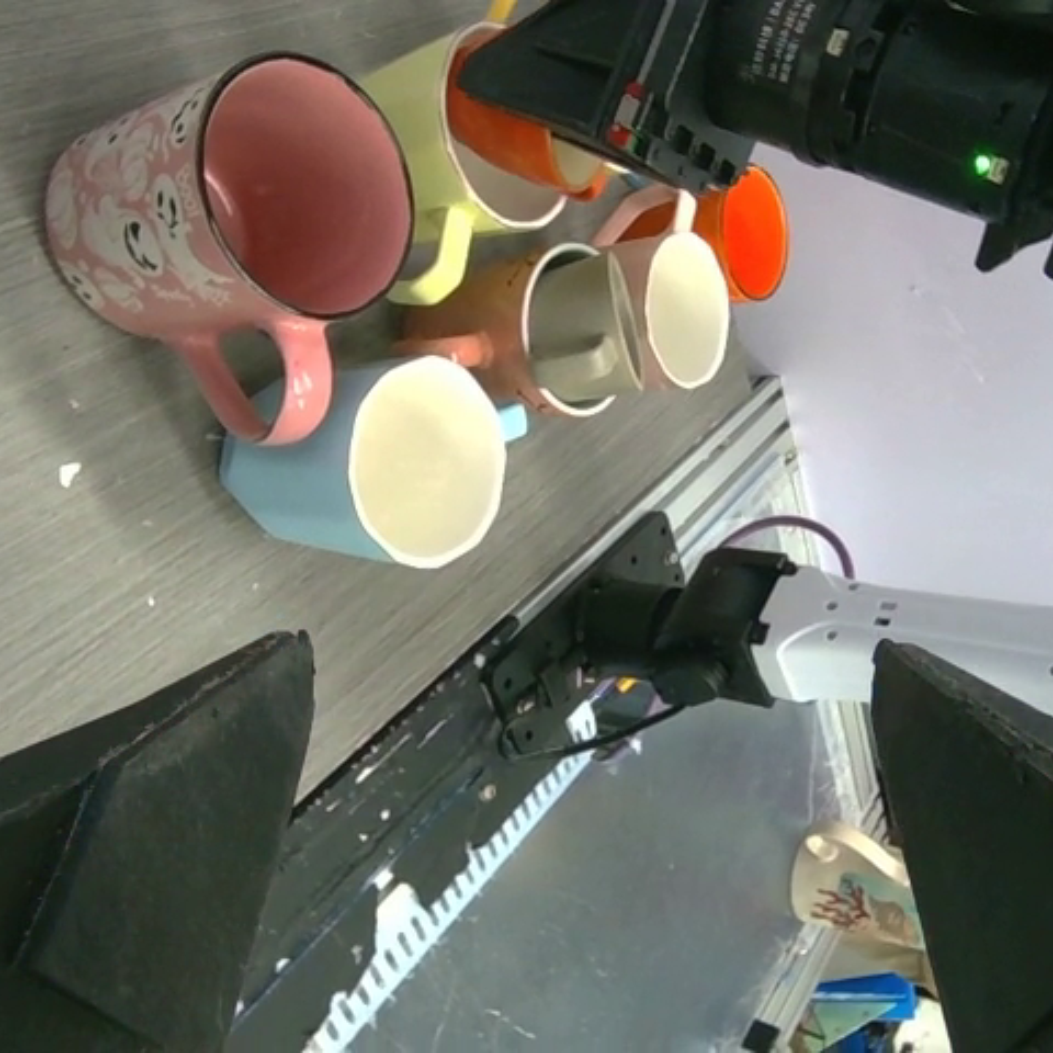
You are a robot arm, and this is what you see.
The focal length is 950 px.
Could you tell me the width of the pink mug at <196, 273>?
To grasp the pink mug at <196, 273>, the gripper must open about 3.8 in.

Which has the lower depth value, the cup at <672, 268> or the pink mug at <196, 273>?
The cup at <672, 268> and the pink mug at <196, 273> differ in depth, and the closer of them is the pink mug.

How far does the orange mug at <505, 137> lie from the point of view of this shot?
In camera coordinates, the orange mug at <505, 137> has a depth of 14.4 in.

